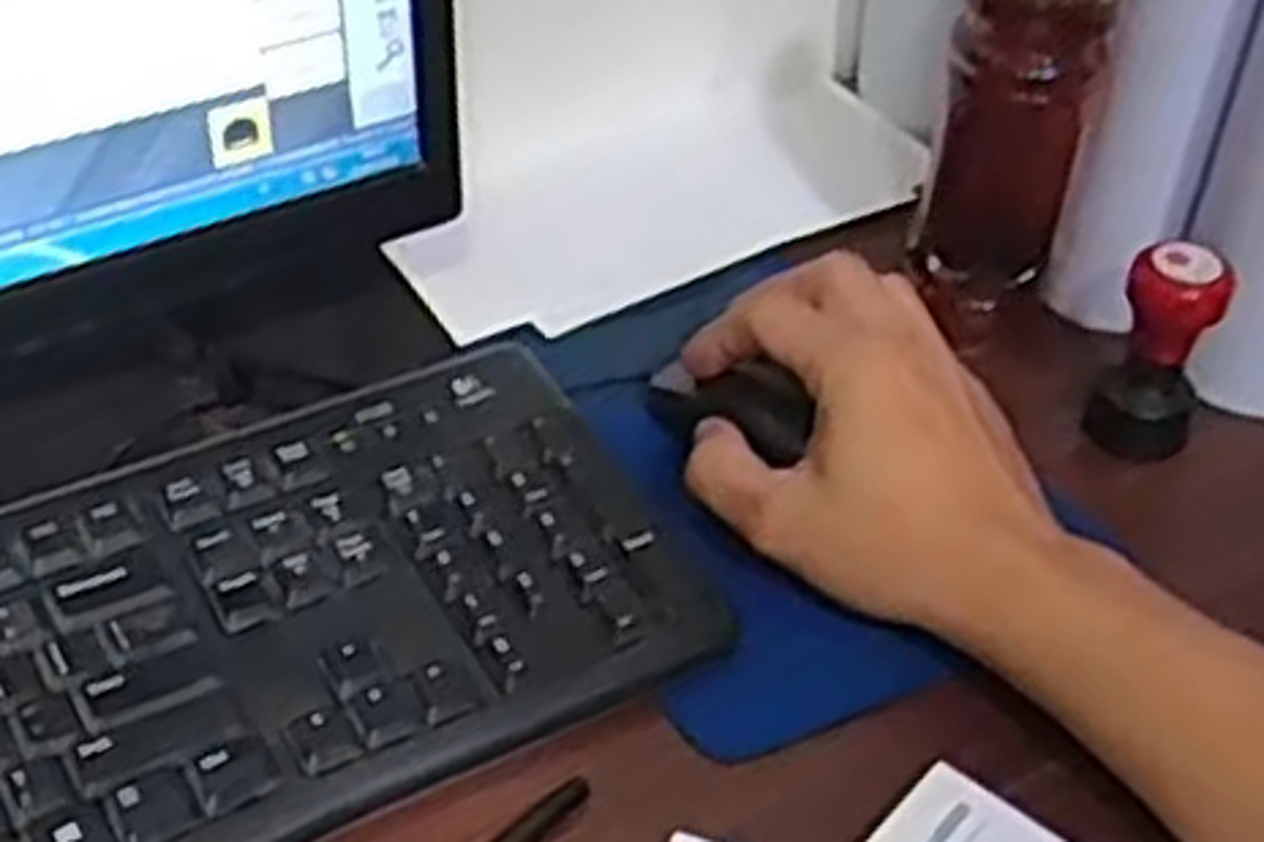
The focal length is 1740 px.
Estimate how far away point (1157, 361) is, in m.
0.60
